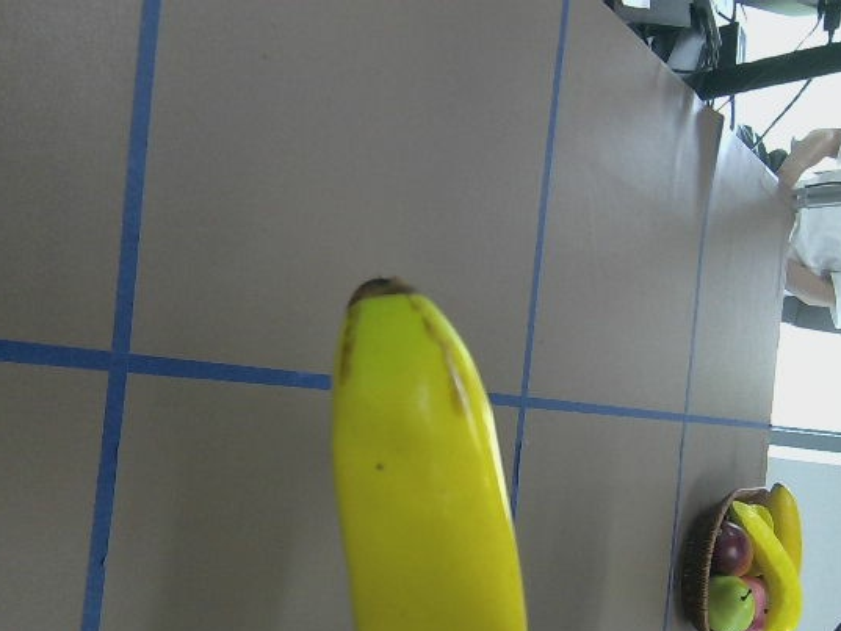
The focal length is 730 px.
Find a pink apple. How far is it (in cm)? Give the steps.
Pixel: (732, 547)
Edges: (729, 573), (737, 526)
Apparent span = √((737 - 729)² + (573 - 526)²) = 48 px
True span ≈ 6.4 cm
Distance = focal length × true span / apparent span = 730 × 6.4 / 48 = 97.3 cm
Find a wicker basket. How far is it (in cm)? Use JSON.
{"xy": [697, 551], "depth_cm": 96.0}
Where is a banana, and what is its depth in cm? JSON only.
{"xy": [782, 578], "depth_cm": 98.2}
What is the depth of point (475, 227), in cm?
58.1
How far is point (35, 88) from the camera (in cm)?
33.2
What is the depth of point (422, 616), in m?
0.140
